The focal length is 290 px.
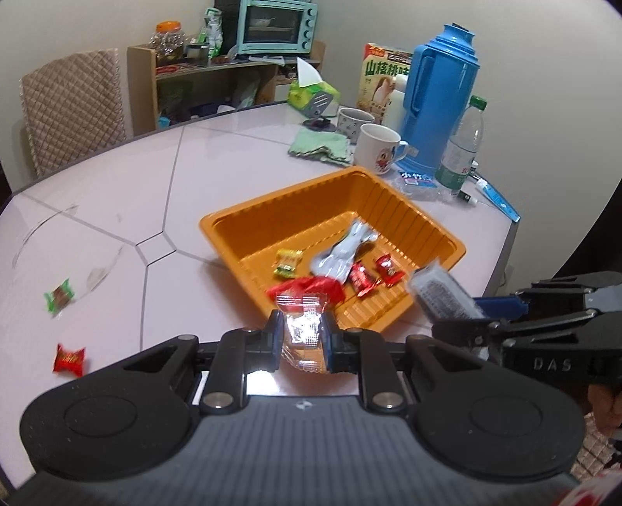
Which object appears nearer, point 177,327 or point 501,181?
point 177,327

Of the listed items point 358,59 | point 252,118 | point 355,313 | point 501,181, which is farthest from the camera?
point 358,59

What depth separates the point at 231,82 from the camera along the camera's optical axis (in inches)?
54.27

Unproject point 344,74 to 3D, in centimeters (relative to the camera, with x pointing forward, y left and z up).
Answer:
(127.6, -20.6, 86.6)

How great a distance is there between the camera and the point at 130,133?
1.23 meters

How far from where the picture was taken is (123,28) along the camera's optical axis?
826 millimetres

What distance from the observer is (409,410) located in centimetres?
5.6

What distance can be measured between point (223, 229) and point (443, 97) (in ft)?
1.62

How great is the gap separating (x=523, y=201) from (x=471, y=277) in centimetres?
76.8

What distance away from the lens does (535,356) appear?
0.325 feet

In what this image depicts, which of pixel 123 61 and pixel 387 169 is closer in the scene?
pixel 387 169

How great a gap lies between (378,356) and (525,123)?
1.13 meters

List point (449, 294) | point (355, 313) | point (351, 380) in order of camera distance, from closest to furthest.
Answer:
point (449, 294) < point (351, 380) < point (355, 313)

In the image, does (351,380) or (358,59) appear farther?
(358,59)

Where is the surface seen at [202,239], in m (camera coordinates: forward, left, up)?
(0.382, 0.139, 0.009)

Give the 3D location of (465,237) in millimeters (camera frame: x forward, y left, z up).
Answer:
(481, -302, 17)

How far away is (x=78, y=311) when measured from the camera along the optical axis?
26.7cm

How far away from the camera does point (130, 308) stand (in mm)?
289

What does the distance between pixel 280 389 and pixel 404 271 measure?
22.8cm

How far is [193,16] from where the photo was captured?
1.01 metres

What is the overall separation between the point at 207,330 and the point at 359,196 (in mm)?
302

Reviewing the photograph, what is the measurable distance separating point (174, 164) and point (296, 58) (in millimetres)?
1103

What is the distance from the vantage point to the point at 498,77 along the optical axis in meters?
0.74
